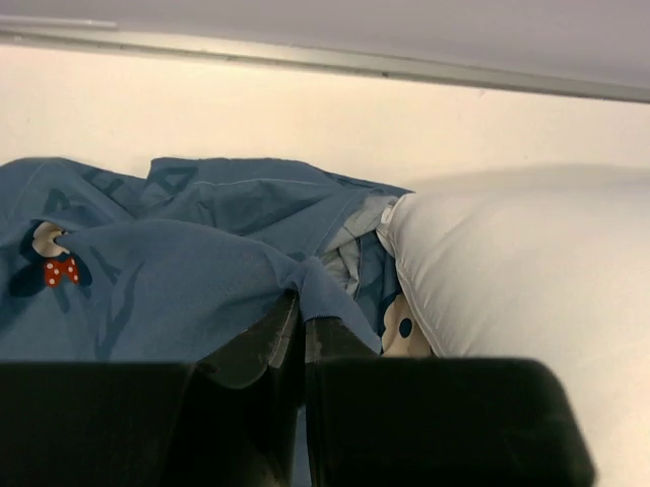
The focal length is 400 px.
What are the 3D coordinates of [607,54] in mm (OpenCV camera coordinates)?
(369, -252, 504)

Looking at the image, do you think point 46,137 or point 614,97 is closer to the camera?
point 46,137

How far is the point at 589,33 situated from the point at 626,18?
34 millimetres

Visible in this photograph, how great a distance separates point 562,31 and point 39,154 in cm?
59.3

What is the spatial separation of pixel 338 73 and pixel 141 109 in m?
0.232

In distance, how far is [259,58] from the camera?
464mm

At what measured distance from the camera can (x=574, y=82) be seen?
1.809 feet

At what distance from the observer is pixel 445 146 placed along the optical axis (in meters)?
0.492

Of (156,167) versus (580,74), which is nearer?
(156,167)

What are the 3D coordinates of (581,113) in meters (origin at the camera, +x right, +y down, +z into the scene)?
(0.363, -0.191, 0.546)

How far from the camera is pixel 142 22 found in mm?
422

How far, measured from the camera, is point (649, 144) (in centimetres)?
55.9

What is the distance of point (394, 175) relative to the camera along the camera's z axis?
0.471 m

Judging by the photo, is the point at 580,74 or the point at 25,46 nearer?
the point at 25,46

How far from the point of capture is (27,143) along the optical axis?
0.396 m

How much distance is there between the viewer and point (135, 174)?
1.348ft

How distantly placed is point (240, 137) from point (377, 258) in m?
0.203
